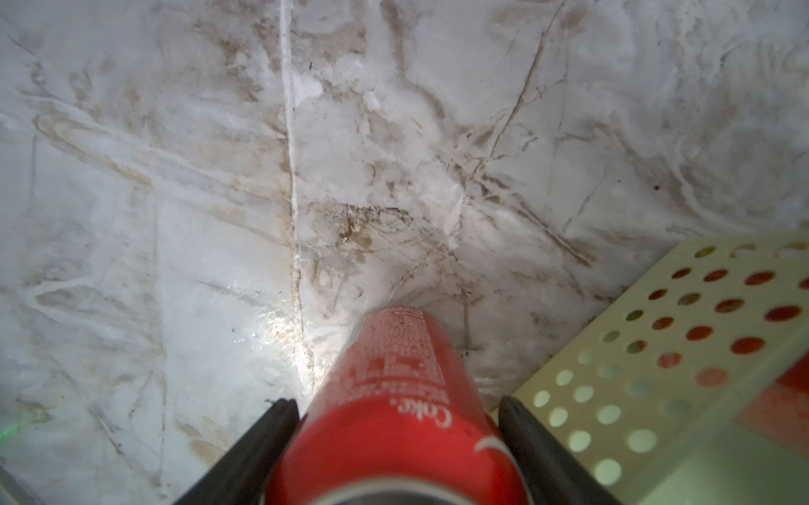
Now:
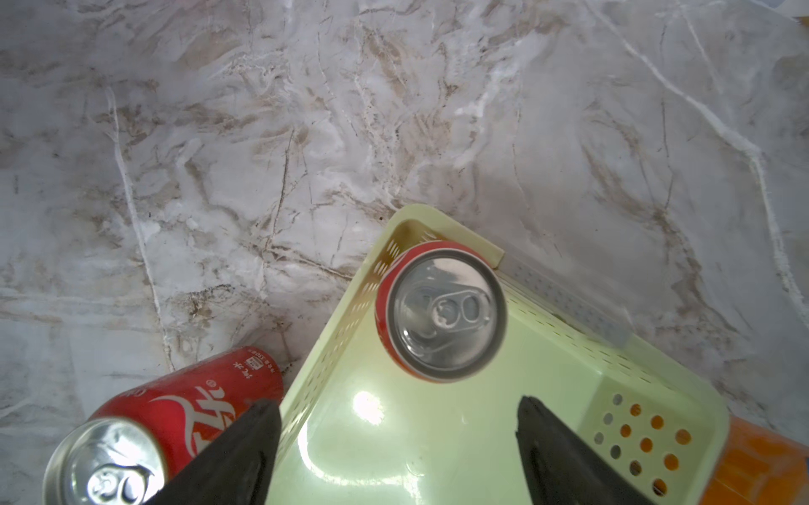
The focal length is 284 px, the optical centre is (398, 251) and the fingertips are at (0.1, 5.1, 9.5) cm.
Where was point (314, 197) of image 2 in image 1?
[567, 121]
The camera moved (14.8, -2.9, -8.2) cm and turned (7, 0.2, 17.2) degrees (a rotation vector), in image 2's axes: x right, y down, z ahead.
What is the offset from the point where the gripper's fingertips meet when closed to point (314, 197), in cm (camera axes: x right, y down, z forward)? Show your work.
Same point in image 1: (567, 121)
Lens distortion: small
Corrected for the turn = (567, 121) rotated by (-7, -0.2, -17.2) degrees = (518, 120)
Shift in x = 518 - 314 = 204 px
Pixels from centre = 518 - 398 = 120 px
Depth = (focal length * move right - pixels from centre * move ahead) / shift = (284 * 14.8 - 120 * (-8.2)) / 204 = (4203.2 - (-984)) / 204 = 5187.2 / 204 = 25.4 cm
Right of the camera ≈ -7.5 cm
Down from the camera ≈ -4.5 cm
Offset = (right, down, depth) - fingertips = (-7.5, -4.5, 25.4) - (0.1, 5.1, 9.5) = (-7.6, -9.6, 15.9) cm
Would the fingertips close on that exact spot? no
